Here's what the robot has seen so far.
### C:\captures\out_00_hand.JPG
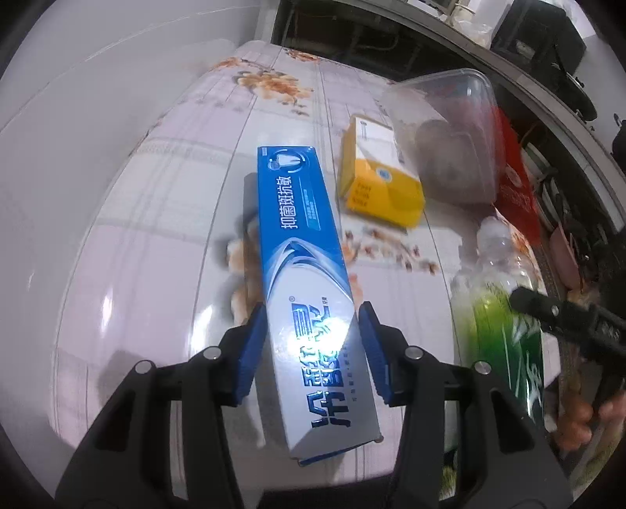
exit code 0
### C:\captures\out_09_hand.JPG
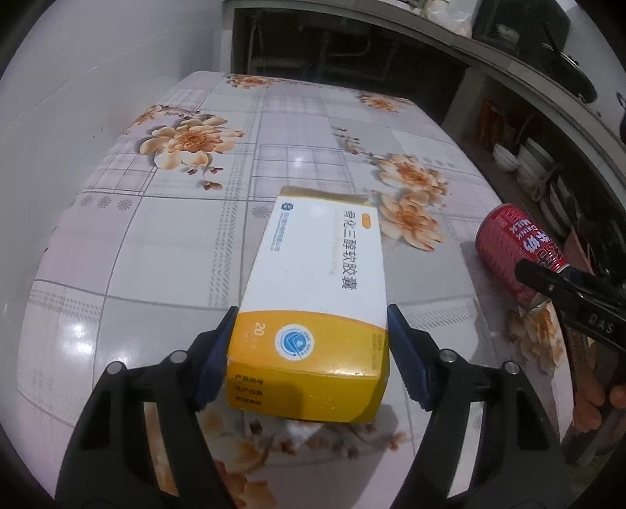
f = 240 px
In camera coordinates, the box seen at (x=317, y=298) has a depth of 10.9 centimetres.
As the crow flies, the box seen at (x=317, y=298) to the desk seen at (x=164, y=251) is 11.7 centimetres.
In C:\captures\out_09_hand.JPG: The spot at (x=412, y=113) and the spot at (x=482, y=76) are 58.7 centimetres apart.
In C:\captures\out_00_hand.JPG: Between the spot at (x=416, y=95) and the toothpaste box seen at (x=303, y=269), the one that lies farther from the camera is the spot at (x=416, y=95).
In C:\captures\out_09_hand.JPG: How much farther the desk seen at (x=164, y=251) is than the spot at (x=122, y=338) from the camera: 4.3 centimetres.
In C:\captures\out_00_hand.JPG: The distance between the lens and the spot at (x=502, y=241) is 17.4 centimetres.
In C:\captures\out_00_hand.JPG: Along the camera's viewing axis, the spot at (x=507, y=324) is 12.6 centimetres out.
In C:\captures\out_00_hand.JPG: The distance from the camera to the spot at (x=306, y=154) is 16.9 centimetres.
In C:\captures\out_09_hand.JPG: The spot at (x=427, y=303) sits 16.6 centimetres from the camera.
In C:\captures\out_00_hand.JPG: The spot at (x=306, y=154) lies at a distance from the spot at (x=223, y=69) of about 29.3 centimetres.
